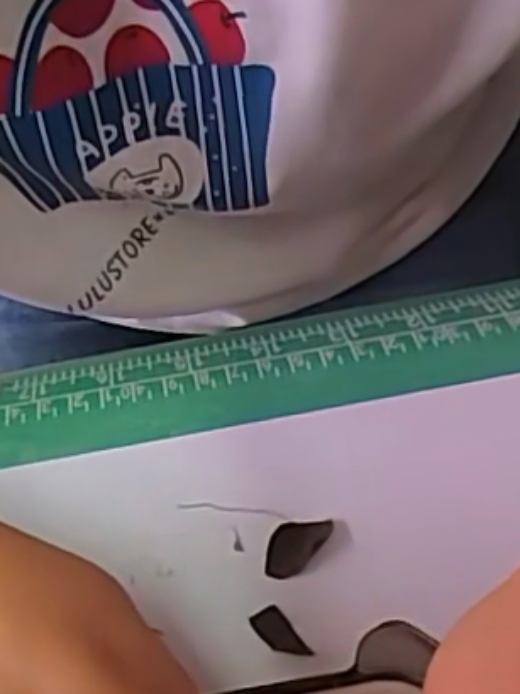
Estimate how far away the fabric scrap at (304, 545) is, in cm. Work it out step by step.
Edges: (325, 519), (277, 579)
True size ≈ 2.1 cm
Size in the image = √((325 − 277)² + (579 − 519)²) = 77 px
Focal length ≈ 970 px
Depth = focal length × true size / size in the image = 970 × 2.1 / 77 = 26.5 cm
